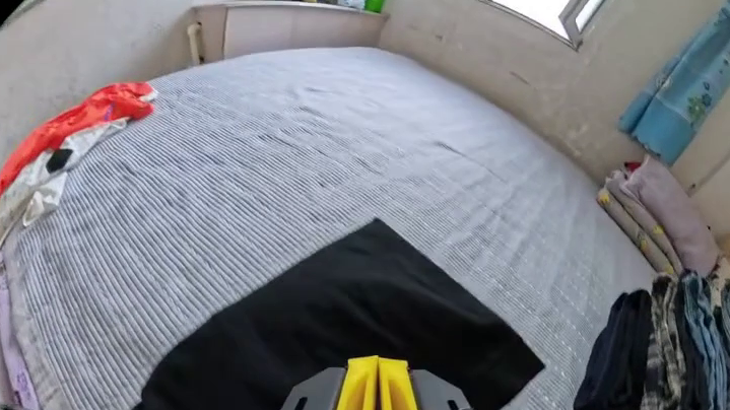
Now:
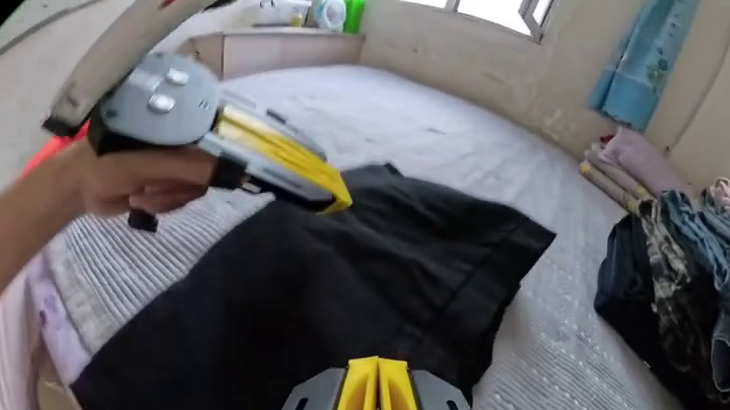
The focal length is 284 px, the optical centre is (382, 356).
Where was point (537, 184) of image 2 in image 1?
[547, 224]
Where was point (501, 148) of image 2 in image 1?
[515, 171]
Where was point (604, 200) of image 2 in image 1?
[617, 240]
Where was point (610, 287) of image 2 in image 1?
[598, 384]
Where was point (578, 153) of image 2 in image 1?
[598, 177]
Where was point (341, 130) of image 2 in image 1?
[333, 146]
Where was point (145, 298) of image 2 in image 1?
[102, 409]
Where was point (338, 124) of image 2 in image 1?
[332, 136]
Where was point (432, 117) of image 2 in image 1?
[444, 124]
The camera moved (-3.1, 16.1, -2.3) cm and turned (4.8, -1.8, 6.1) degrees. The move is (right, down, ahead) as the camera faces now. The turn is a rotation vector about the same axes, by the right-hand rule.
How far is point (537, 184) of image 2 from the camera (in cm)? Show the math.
In image 1: (547, 224)
Lens distortion: too large to triangulate
Depth by eye ≈ 66.4 cm
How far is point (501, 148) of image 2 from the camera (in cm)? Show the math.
In image 1: (515, 171)
Lens distortion: too large to triangulate
Depth by eye ≈ 77.6 cm
